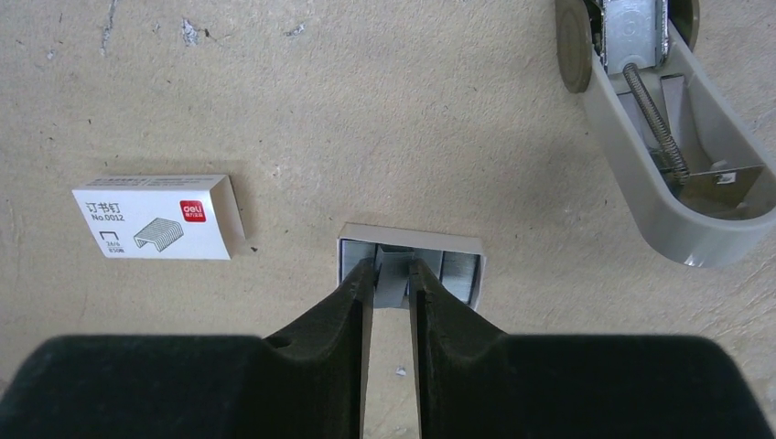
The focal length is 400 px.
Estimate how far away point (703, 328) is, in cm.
16.6
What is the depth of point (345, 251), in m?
0.152
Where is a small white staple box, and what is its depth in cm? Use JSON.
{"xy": [160, 217], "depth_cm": 14.5}
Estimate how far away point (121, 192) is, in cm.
14.2
